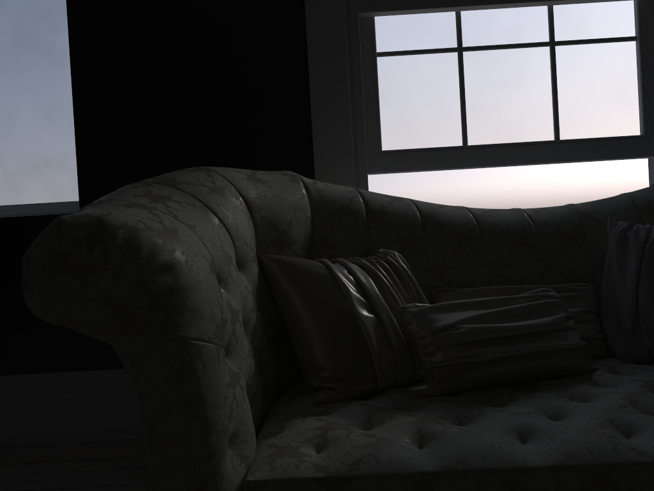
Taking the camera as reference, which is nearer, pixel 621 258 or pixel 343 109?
pixel 621 258

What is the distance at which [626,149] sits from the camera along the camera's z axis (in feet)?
8.56

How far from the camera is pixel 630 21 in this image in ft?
8.62

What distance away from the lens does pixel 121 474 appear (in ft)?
7.36

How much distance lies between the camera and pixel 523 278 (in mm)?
1971

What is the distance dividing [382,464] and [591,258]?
50.1 inches

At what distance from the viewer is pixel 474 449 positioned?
3.63 ft

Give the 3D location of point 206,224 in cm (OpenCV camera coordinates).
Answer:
(-30, -8, 140)

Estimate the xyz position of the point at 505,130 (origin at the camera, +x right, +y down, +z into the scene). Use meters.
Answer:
(0.83, -0.59, 2.64)

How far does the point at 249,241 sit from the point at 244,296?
21 centimetres

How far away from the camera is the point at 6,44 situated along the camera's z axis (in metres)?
3.03

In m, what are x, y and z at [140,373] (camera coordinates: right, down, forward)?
(-0.34, 0.21, 1.04)

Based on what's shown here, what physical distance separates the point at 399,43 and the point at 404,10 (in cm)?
14

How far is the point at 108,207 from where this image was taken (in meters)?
1.17

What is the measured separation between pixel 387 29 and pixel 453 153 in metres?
0.65

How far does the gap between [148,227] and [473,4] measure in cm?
207

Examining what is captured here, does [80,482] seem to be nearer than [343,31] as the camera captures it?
Yes

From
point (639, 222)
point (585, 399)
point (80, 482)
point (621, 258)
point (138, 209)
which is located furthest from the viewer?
point (80, 482)

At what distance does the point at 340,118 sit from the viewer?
2.54 metres

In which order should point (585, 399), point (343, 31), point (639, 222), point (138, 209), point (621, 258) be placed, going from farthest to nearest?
point (343, 31)
point (639, 222)
point (621, 258)
point (585, 399)
point (138, 209)

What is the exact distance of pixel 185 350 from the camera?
3.42 ft

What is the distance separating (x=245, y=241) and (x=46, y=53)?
221 cm
